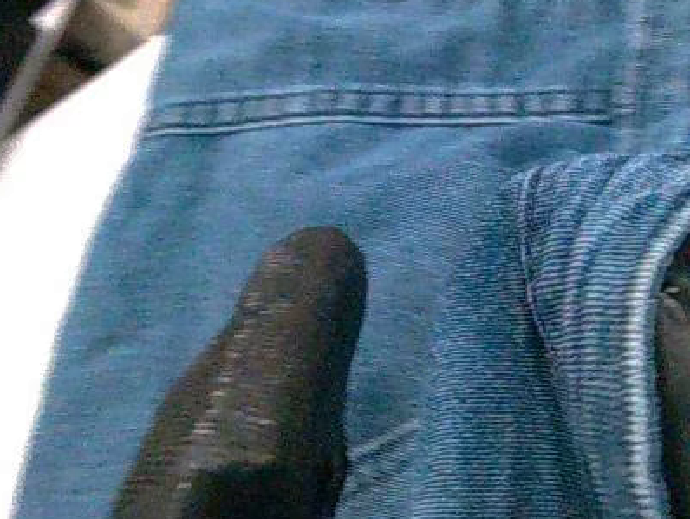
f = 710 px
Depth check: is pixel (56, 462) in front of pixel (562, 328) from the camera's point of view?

no

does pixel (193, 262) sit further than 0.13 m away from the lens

yes

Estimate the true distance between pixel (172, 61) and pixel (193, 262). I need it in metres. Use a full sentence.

The vector from pixel (172, 61) to pixel (193, 262) has a length of 0.069 m.

